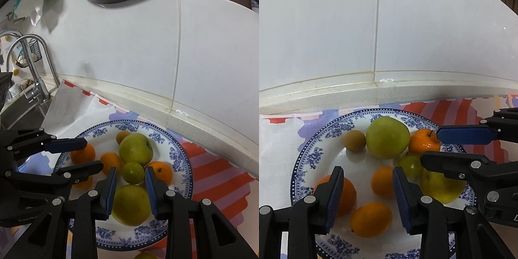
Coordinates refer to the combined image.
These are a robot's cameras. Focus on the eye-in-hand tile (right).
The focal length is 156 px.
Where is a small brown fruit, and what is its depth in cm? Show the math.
Position in the image: (354, 140)
Edge pixels: (354, 129), (354, 152)
Apparent size = 152 - 129 = 23 px
Physical size ~ 2.7 cm
Distance from the camera = focal length * physical size / apparent size = 156 * 2.7 / 23 = 18.3 cm
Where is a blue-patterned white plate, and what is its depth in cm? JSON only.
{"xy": [308, 161], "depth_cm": 17.0}
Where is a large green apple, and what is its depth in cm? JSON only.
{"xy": [386, 137], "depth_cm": 15.8}
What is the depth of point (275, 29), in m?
0.133
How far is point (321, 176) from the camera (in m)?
0.163
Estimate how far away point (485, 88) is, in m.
0.270
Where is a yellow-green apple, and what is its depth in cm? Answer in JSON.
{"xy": [441, 187], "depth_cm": 12.3}
